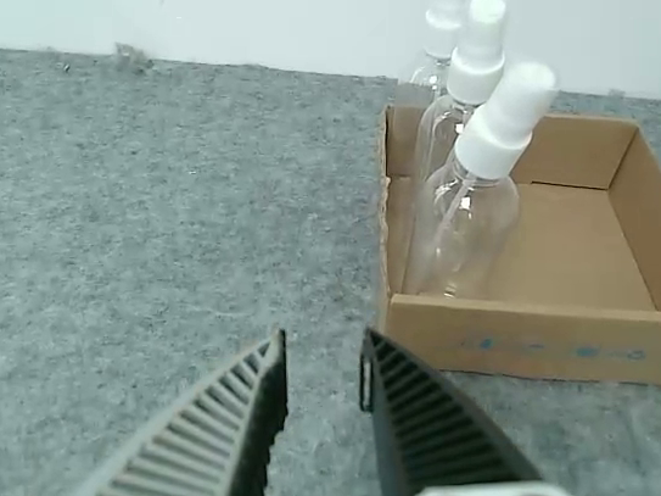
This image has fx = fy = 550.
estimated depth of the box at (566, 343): 23.6 centimeters
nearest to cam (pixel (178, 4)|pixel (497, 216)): Pixel (497, 216)
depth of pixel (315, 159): 36.9 centimeters
